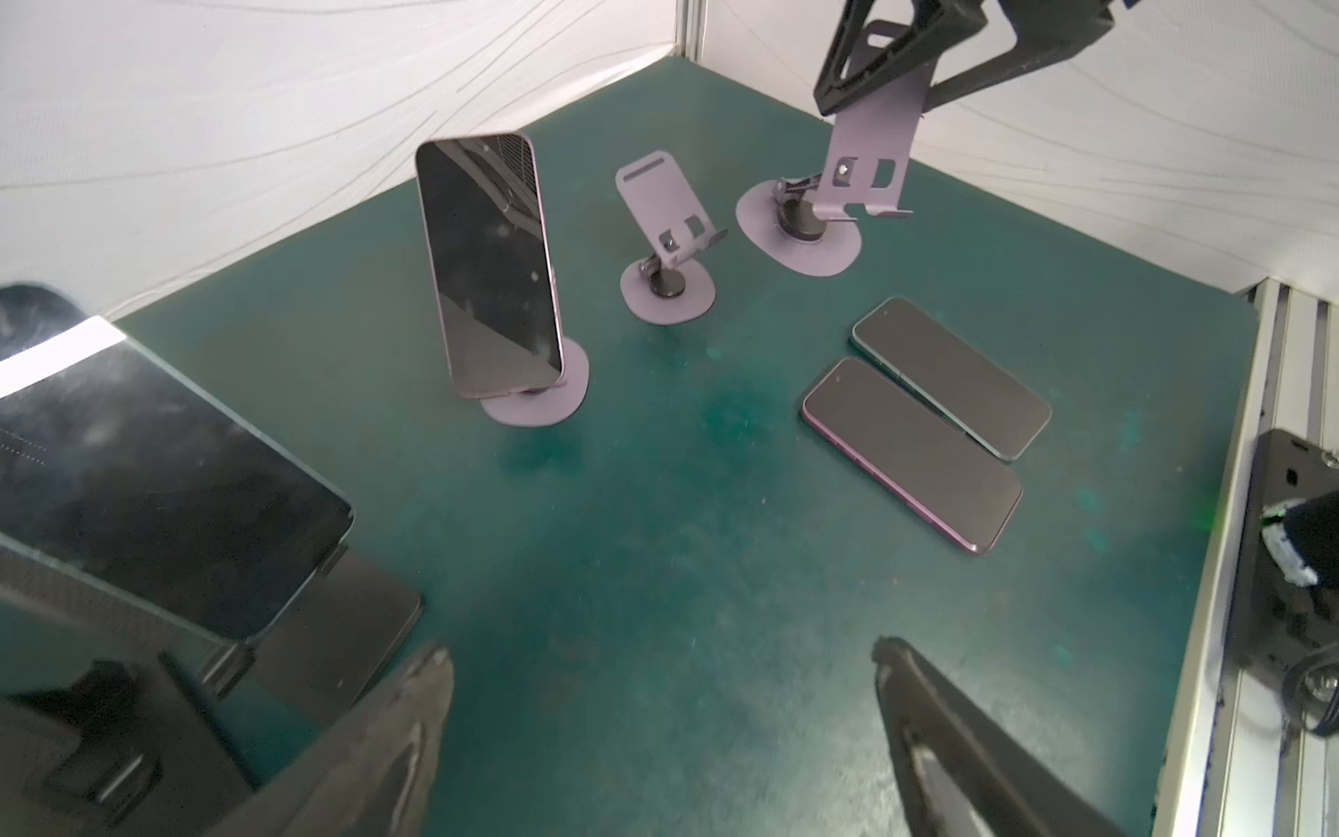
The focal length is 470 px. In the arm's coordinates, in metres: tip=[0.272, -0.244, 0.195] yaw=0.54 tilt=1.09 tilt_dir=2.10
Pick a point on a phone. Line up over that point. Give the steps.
Phone: pixel (909, 448)
Going straight down, the gripper lands at: (647, 729)
Offset right in the picture ≈ 0.185 m
Offset up in the picture ≈ 0.156 m
Picture right, in the arm's axes = (cos(yaw), sin(yaw)) = (cos(0.54), sin(0.54)) = (0.858, 0.514)
Picture up, in the arm's axes = (-sin(yaw), cos(yaw)) = (-0.514, 0.858)
Move = offset right * picture right + offset up * picture up = 0.185 * (0.858, 0.514) + 0.156 * (-0.514, 0.858) = (0.079, 0.229) m
Target = tip + move = (0.272, -0.244) + (0.079, 0.229) = (0.351, -0.015) m
Distance to move = sqrt(0.079^2 + 0.229^2) = 0.242 m
Lined up before the move (within 0.02 m)? 0.242 >= 0.02, so no
